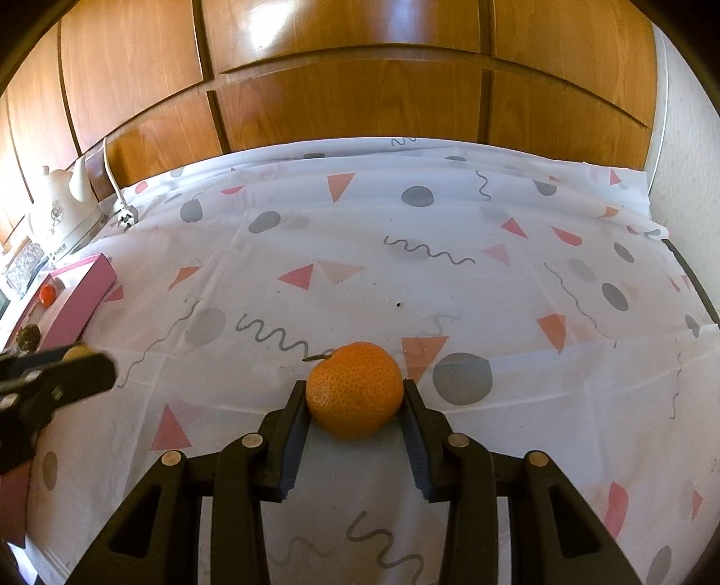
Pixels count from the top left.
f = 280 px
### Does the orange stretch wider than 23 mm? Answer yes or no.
Yes

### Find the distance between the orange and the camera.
About 92 mm

